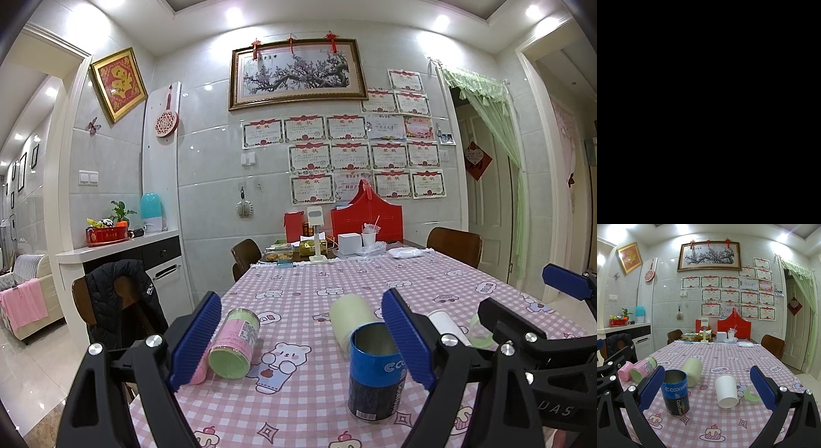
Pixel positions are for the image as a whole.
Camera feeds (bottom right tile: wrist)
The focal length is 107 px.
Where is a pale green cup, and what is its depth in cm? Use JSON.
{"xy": [693, 373], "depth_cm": 33.6}
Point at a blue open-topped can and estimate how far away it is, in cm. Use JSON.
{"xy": [675, 393], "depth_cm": 19.5}
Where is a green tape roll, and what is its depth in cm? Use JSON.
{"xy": [751, 394], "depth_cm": 28.6}
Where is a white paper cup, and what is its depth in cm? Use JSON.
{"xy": [726, 390], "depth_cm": 25.3}
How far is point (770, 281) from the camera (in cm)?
123.1
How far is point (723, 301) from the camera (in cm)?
138.9
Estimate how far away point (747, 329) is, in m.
1.217
